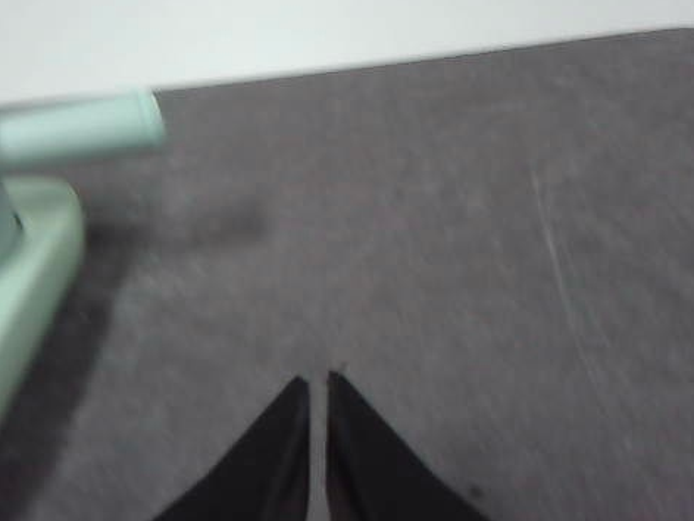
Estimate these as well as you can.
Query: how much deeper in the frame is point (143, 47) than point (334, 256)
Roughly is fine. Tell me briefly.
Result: About 27 centimeters further away.
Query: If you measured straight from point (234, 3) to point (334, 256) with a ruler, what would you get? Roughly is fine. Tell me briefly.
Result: Straight line: 38 centimeters.
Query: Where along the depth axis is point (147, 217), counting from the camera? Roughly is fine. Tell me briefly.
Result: Approximately 45 centimeters.
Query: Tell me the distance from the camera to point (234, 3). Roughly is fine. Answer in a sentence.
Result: Its depth is about 65 centimeters.
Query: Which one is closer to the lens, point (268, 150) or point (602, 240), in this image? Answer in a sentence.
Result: Point (602, 240) is closer.
